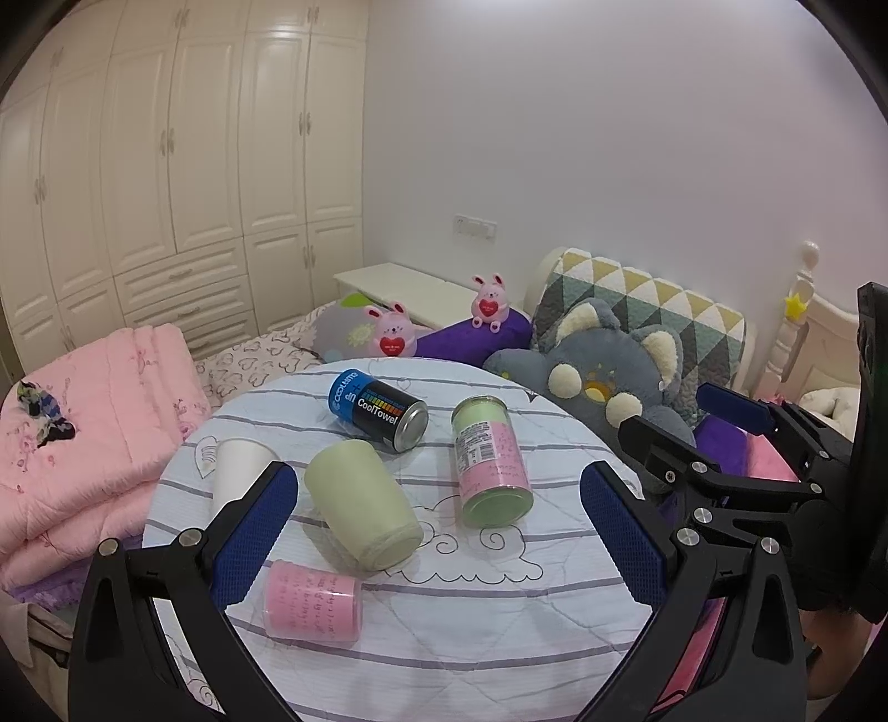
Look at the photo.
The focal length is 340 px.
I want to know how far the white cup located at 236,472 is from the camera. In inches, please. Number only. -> 10.5
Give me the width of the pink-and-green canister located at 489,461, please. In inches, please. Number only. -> 2.5
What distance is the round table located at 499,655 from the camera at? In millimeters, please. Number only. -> 189
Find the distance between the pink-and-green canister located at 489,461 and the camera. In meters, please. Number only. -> 0.297
